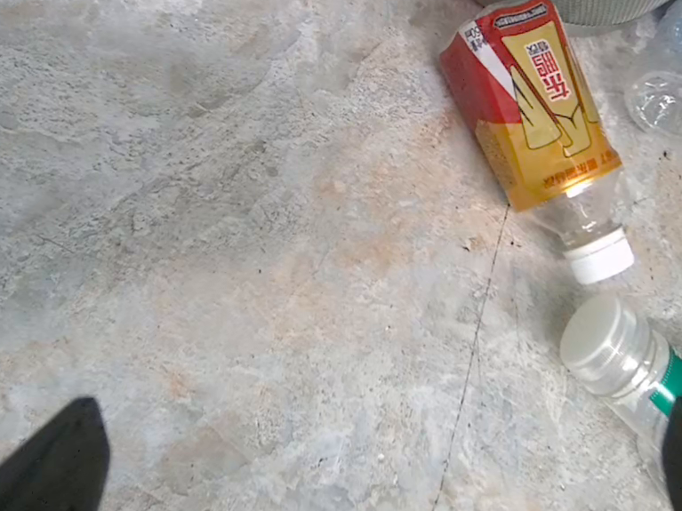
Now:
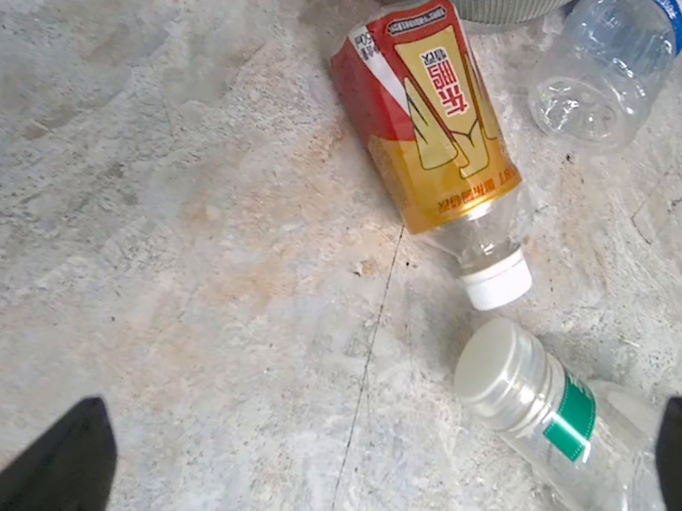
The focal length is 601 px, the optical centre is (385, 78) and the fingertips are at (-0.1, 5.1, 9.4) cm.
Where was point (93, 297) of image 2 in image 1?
[244, 251]
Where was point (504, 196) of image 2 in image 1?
[605, 177]
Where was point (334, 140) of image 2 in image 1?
[443, 129]
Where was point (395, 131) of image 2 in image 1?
[502, 115]
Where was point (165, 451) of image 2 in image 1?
[304, 389]
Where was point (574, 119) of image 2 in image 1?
[671, 114]
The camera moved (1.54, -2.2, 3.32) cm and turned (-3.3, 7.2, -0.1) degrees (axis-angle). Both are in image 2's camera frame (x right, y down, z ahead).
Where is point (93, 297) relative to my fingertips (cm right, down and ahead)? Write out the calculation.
Same point in image 1: (244, 251)
Lens distortion: small
With the camera's turn undone = (244, 251) rotated by (3.3, -7.2, 0.1) degrees = (164, 220)
Parallax in y = 220 − 297 = -77 px
Pixels from centre = 220 − 78 = 142 px
Depth = (focal length × move down − pixels from centre × move ahead) / parallax = (601 × (-2.2) − 142 × 3.32) / (-77) = (-1322.2 − 471.44) / (-77) = -1793.64 / (-77) = 23.3 cm
Right of the camera ≈ -11.3 cm
Down from the camera ≈ 7.9 cm
From the fingertips = (right, down, depth) − fingertips = (-11.3, 7.9, 23.3) − (-0.1, 5.1, 9.4) = (-11.2, 2.8, 13.9) cm
Between the fingers? no
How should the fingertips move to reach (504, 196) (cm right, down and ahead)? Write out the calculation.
Same point in image 1: (605, 177)
Lens distortion: small
With the camera's turn undone = (605, 177) rotated by (3.3, -7.2, 0.1) degrees = (521, 139)
Parallax in y = 139 − 196 = -57 px
Pixels from centre = 139 − 78 = 61 px
Depth = (focal length × move down − pixels from centre × move ahead) / parallax = (601 × (-2.2) − 61 × 3.32) / (-57) = (-1322.2 − 202.52) / (-57) = -1524.72 / (-57) = 26.7 cm
Right of the camera ≈ 5.3 cm
Down from the camera ≈ 4.9 cm
From the fingertips = (right, down, depth) − fingertips = (5.3, 4.9, 26.7) − (-0.1, 5.1, 9.4) = (5.4, -0.2, 17.3) cm
Between the fingers? no
